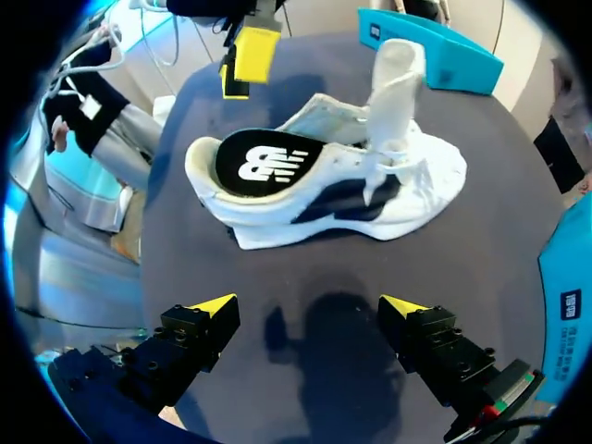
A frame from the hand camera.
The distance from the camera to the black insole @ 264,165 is 15.5 centimeters.
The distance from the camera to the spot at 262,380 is 16.4 centimeters.
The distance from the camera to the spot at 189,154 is 11.7 centimeters.
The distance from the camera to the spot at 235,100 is 33.5 centimeters.
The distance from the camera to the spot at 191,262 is 22.2 centimeters.
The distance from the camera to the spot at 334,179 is 12.9 centimeters.
